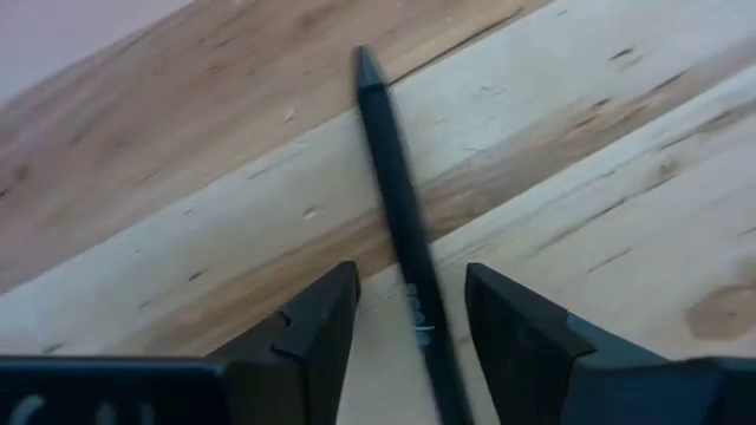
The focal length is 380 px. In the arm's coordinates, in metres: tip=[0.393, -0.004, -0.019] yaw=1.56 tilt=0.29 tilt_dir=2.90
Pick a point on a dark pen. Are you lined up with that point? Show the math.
Dark pen: pixel (396, 224)
Spot straight below the gripper: (415, 282)
Offset right in the image: about -0.006 m
Offset up in the image: about 0.016 m
Image right, in the arm's axes = (cos(yaw), sin(yaw)) = (cos(1.56), sin(1.56)) = (0.011, 1.000)
Image up, in the arm's axes = (-sin(yaw), cos(yaw)) = (-1.000, 0.011)
Move = offset right * image right + offset up * image up = -0.006 * (0.011, 1.000) + 0.016 * (-1.000, 0.011) = (-0.016, -0.006) m
New position = tip + move = (0.393, -0.004) + (-0.016, -0.006) = (0.377, -0.010) m
Length of the move = sqrt((-0.016)^2 + (-0.006)^2) = 0.017 m
Lined up (within 0.02 m)? 0.017 < 0.02, so yes
